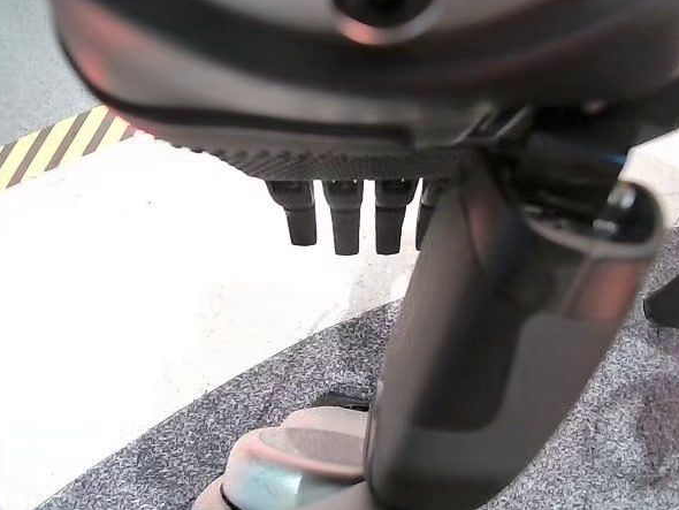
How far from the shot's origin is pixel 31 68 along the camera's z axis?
2.004 feet

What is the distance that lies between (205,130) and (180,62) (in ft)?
0.054

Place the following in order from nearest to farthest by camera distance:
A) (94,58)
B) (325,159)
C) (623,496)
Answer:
(94,58) → (325,159) → (623,496)

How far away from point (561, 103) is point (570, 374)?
0.050 meters

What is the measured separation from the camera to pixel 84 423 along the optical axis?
45.9 centimetres

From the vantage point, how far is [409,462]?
9.1cm

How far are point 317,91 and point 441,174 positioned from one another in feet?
0.115

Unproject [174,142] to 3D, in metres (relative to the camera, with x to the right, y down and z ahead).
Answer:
(-0.035, -0.024, 0.077)

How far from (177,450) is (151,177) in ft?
1.272

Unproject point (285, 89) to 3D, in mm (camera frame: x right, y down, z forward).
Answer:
(-9, -27, 59)

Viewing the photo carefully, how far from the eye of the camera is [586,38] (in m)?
0.049

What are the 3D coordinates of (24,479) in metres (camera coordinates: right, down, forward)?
(-0.399, 0.285, 0.443)

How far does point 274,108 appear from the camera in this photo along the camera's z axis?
6.3 cm

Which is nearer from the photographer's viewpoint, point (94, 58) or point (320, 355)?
point (94, 58)

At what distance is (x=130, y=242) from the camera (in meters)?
0.524

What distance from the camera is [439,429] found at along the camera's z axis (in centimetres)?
8.1

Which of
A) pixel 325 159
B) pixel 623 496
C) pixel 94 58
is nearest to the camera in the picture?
pixel 94 58

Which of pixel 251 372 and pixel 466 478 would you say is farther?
pixel 251 372

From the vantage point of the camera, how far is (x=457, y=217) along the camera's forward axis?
69 millimetres

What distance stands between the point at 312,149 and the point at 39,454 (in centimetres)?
60.0

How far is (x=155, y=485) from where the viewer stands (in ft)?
1.427

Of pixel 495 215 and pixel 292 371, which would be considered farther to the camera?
pixel 292 371

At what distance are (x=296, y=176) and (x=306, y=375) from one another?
0.411 meters
